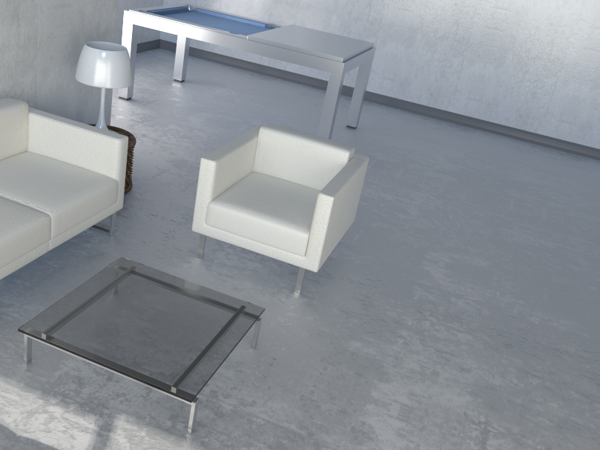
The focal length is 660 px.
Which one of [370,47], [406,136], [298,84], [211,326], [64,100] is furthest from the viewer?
[298,84]

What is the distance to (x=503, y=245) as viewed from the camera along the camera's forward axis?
4669 mm

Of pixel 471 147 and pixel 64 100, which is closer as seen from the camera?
pixel 64 100

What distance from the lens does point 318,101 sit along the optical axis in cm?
740

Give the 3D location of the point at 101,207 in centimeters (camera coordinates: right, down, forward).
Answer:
(-106, -9, 348)

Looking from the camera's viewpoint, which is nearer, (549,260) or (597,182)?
(549,260)

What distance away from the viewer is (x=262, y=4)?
25.7 ft

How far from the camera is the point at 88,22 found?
425cm

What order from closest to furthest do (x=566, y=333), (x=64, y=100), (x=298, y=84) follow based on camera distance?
(x=566, y=333) < (x=64, y=100) < (x=298, y=84)

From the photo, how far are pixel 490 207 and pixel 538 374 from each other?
7.26ft

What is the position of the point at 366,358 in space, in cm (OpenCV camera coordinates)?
(31, 63, 314)

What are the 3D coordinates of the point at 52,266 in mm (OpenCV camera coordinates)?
(-1275, 214, 3336)

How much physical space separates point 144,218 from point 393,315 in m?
1.62

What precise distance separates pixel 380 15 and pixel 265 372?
18.3ft

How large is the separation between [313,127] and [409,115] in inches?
64.2

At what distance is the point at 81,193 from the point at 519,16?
5.46 meters

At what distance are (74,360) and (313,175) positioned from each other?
180 cm

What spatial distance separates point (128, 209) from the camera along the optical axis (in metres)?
4.09

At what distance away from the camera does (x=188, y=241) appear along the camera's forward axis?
12.7ft

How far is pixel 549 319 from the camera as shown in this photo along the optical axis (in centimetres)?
383

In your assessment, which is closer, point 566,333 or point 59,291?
point 59,291

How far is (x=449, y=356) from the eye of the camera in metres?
3.29

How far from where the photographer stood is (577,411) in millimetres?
3089
